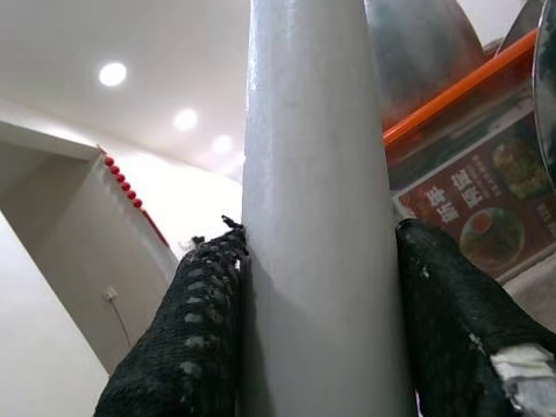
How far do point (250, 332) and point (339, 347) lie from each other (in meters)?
0.017

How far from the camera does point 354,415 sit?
0.242ft

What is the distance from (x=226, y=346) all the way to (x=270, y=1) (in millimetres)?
84

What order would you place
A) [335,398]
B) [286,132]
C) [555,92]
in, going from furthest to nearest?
[555,92], [286,132], [335,398]

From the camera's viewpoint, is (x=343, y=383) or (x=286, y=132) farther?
(x=286, y=132)

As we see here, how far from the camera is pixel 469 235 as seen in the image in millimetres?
551

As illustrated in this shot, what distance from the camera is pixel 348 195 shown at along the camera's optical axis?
3.52 inches

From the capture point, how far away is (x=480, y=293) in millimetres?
66

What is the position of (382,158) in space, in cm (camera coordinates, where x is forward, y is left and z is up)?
(9.9, -2.2, 1.0)

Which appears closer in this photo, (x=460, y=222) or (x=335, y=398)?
(x=335, y=398)

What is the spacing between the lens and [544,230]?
541 mm

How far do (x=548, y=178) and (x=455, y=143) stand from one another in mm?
111

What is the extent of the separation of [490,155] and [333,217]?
52.7 centimetres

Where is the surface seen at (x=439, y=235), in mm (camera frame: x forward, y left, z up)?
(86, -30, -5)

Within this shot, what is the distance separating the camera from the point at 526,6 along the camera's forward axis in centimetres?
62.7

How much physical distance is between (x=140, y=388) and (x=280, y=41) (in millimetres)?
80

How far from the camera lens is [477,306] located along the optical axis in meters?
0.063

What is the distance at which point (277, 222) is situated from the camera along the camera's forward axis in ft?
0.296

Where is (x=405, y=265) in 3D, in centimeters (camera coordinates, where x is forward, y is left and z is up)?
(8.6, -2.4, -1.1)

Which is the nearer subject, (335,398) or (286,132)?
(335,398)

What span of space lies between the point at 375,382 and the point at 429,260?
0.073ft

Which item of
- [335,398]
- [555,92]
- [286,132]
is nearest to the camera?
[335,398]

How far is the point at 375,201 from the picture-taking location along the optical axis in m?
0.091
